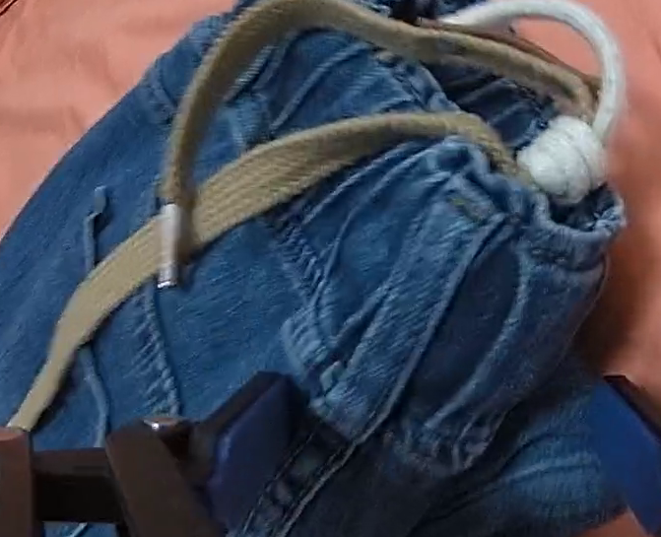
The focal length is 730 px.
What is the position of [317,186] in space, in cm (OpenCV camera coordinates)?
(-0.3, -1.8, 16.2)

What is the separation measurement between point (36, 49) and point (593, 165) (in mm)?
576

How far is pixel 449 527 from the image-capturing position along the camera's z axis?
150mm

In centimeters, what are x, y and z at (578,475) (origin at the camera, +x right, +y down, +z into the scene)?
(5.1, 4.4, 14.3)

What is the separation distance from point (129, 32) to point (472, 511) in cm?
40.7

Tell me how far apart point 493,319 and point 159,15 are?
37.4 cm

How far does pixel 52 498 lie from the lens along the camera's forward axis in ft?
0.288

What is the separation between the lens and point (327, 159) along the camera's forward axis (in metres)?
0.158

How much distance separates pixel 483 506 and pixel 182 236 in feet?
0.320

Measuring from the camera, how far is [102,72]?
1.518 ft

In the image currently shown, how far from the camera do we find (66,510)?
0.089m

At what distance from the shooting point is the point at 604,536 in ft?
0.478

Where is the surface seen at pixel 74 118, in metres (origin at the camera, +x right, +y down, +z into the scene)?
(-0.176, -0.097, 0.468)

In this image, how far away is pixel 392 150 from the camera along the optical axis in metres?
0.151

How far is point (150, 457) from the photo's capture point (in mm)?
88

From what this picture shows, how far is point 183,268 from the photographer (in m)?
0.187
